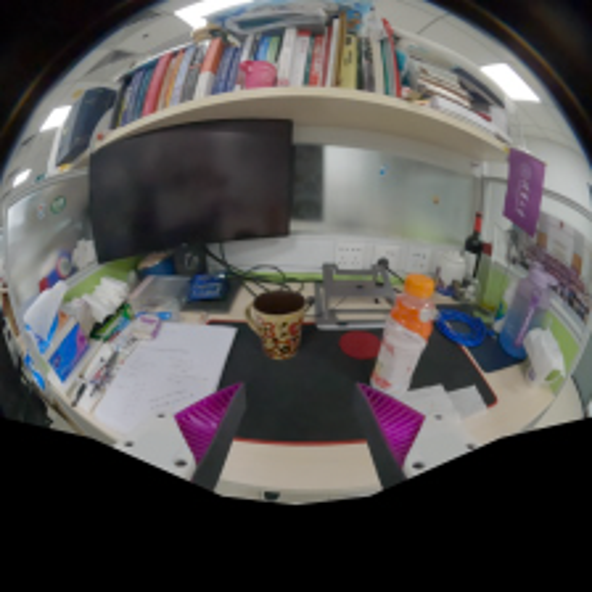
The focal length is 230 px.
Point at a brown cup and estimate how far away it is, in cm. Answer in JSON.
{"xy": [276, 318], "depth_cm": 35.4}
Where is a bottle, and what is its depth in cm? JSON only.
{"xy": [410, 323], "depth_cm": 25.3}
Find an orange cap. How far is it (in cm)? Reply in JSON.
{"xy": [416, 284], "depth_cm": 24.8}
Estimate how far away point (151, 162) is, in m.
0.397
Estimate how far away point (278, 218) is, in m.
0.578
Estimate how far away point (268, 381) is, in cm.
36.7
